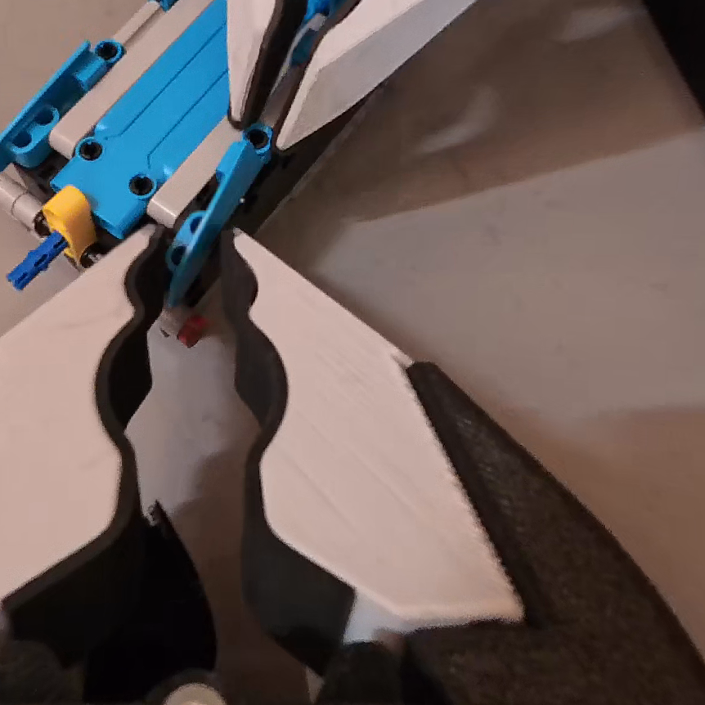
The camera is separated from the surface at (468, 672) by 2.6 inches.
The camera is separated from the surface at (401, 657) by 2.6 inches.
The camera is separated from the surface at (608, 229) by 8.0 inches.
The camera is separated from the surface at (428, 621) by 2.7 inches.
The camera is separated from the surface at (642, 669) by 2.7 inches.
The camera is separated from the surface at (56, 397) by 3.2 inches.
